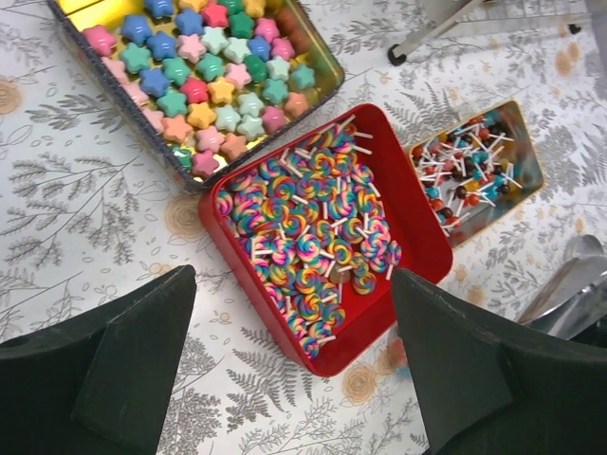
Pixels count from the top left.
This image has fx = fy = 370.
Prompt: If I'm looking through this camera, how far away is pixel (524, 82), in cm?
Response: 52.4 cm from the camera.

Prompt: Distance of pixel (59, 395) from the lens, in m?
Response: Roughly 0.066 m.

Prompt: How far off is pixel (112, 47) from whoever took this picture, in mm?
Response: Depth: 292 mm.

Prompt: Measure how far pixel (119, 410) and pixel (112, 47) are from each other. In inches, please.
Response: Looks like 11.7 in.

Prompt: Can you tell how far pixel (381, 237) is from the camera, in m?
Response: Approximately 0.373 m.

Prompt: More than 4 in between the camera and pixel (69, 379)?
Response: No.

